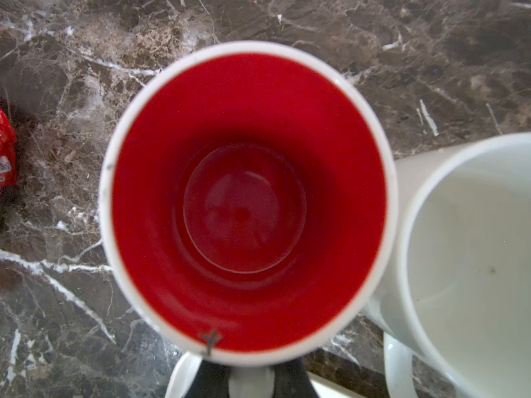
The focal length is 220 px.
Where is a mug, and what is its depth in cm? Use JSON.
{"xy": [249, 199], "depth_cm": 13.0}
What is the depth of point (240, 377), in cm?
6.4
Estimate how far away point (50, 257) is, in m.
0.187
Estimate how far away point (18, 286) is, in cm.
18.9
